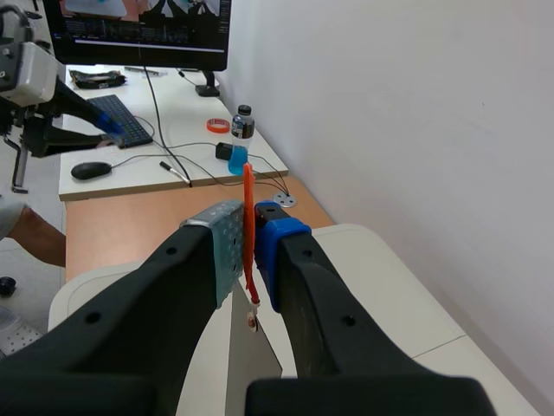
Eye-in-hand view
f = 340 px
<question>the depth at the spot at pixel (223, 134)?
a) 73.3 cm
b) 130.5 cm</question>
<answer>b</answer>
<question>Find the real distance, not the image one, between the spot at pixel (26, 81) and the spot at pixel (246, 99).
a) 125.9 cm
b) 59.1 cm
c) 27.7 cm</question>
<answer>a</answer>
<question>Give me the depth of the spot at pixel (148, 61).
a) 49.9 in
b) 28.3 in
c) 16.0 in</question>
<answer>a</answer>
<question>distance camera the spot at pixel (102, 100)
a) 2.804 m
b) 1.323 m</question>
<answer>b</answer>
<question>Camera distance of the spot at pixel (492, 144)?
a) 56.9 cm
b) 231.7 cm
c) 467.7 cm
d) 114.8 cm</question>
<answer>a</answer>
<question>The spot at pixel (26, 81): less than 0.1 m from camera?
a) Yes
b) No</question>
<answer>b</answer>
